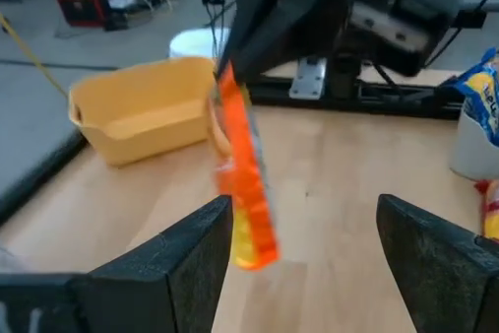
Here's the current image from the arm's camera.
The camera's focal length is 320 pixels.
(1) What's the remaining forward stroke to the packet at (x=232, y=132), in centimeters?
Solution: Estimated 6.1 centimeters.
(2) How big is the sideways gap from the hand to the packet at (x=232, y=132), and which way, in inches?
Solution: Estimate: 1.3 inches to the left.
